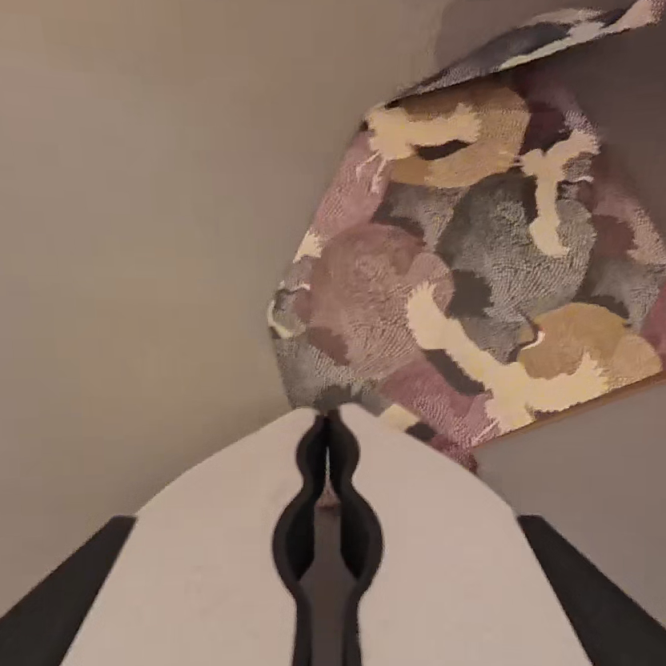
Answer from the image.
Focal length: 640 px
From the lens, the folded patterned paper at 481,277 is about 17.9 centimeters away.
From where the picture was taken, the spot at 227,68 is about 20.3 centimeters away.
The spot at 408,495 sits 9.7 centimeters from the camera.
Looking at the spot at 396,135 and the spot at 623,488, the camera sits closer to the spot at 623,488.
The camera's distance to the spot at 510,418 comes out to 16.5 centimeters.
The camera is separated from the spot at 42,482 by 16.0 centimeters.
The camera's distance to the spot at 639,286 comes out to 17.8 centimeters.
